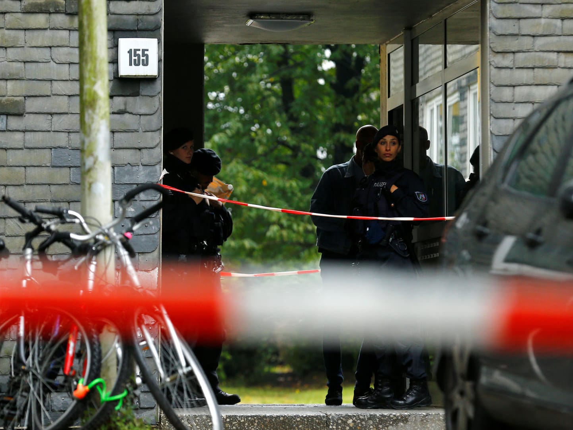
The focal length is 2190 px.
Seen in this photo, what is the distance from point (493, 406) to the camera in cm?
777

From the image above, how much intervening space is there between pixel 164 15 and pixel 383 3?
2.11 meters

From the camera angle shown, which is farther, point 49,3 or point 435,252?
point 435,252

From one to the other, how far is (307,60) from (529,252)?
42.1 meters

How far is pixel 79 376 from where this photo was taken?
30.5 ft

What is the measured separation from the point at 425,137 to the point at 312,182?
3056 cm

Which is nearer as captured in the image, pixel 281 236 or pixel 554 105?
pixel 554 105

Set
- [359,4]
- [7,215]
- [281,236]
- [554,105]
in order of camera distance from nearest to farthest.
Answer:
[554,105] → [7,215] → [359,4] → [281,236]

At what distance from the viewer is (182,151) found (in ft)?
52.2

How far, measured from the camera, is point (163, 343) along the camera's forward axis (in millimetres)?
9431

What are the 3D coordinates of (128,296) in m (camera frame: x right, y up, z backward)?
(-0.68, -0.35, -9.37)

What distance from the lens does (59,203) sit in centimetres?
1433

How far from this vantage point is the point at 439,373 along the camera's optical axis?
8.60 m

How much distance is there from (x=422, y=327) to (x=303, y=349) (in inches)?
1360

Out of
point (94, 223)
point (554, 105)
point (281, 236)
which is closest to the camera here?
point (554, 105)

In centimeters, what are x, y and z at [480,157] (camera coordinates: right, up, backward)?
(138, 41, -1554)

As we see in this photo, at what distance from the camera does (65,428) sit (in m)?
9.18

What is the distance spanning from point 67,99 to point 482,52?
3.04 m

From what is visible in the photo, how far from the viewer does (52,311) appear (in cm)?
955

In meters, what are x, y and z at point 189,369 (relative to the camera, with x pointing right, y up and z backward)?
(-0.41, -0.66, -9.35)

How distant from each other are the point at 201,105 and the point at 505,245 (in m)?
13.1

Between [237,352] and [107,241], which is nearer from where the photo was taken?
[107,241]

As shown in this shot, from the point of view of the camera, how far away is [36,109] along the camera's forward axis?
47.2 feet
